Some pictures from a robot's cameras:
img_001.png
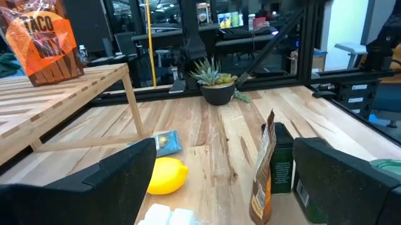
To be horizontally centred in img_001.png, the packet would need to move right.
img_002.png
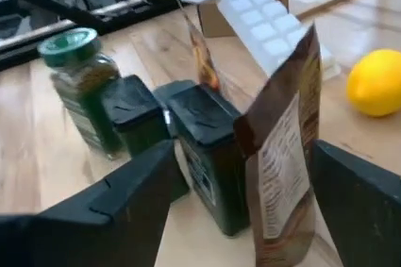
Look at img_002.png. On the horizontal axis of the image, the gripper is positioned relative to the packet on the left.
